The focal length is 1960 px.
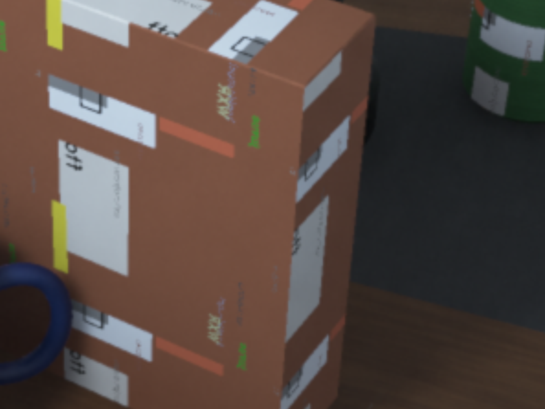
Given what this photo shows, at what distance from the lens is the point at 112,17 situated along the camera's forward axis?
2.494 ft

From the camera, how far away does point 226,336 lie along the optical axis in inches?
32.61

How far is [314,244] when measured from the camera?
80.1cm

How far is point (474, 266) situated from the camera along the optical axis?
0.981m

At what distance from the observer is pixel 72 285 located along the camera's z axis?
2.827 feet

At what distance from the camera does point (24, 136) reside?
82.4 cm

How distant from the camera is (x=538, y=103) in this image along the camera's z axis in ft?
3.479

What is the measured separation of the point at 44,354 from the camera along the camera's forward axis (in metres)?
0.867
